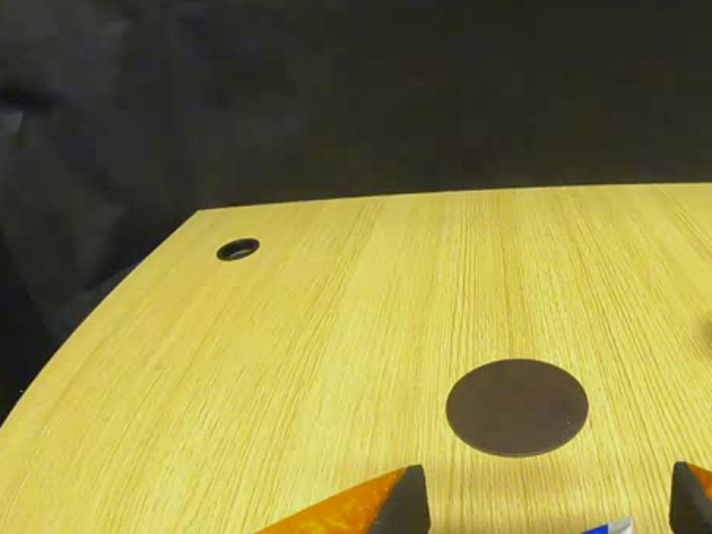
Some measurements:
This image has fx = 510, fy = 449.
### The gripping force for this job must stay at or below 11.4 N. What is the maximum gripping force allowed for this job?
The maximum gripping force allowed is 11.4 N.

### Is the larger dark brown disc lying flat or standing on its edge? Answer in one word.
Flat

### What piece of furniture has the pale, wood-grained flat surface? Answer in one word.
Table

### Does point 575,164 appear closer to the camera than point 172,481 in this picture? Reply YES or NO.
NO

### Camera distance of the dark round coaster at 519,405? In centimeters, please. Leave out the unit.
27.0

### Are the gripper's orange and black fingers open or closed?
The gripper is open, with its fingers spread apart.

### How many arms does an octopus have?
An octopus has eight arms.

